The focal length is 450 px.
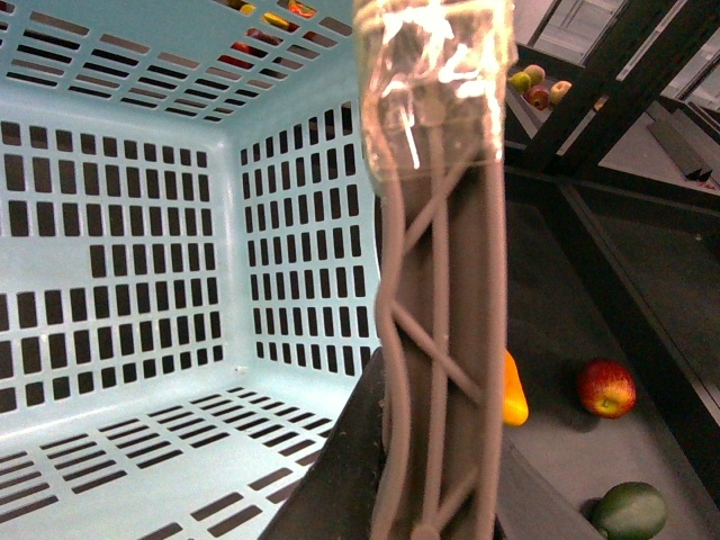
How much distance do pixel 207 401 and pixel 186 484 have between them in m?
0.089

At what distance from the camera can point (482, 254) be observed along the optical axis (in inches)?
2.63

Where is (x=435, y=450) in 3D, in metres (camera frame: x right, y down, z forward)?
(0.011, 0.025, 0.064)

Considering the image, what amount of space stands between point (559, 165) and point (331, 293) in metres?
0.965

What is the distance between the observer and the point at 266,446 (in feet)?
0.861

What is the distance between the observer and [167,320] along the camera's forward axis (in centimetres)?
31.7

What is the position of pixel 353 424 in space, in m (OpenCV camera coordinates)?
(-0.001, 0.025, 0.075)

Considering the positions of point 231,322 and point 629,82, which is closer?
point 231,322

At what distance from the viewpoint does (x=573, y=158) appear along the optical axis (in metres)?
1.049

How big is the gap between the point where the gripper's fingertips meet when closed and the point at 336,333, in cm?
19.8

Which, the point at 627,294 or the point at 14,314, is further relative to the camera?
the point at 627,294

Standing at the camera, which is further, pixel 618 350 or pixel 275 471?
pixel 618 350

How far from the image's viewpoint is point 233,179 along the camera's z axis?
1.145 feet

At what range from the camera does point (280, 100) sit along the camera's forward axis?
29.8 centimetres

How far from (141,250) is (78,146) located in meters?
0.074

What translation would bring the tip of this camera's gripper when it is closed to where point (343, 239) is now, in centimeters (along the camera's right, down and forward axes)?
(-2.1, -4.2, 18.9)

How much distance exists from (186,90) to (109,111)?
0.054 metres

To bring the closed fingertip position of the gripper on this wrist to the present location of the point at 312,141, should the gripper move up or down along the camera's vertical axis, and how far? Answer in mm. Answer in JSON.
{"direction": "up", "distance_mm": 107}

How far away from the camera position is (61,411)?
271mm

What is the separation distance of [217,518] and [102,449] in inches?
3.69

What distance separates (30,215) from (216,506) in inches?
7.83

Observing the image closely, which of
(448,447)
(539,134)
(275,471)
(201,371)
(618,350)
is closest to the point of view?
(448,447)

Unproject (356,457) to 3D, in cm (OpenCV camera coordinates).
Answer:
(-0.1, 2.8, 6.9)

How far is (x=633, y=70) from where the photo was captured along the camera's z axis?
2.770ft

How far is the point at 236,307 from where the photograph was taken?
34.6cm

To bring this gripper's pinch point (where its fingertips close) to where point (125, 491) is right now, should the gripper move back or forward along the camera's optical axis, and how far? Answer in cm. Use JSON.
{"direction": "forward", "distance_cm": 11.9}

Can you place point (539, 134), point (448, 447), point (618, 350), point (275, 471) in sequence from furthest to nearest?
point (539, 134)
point (618, 350)
point (275, 471)
point (448, 447)
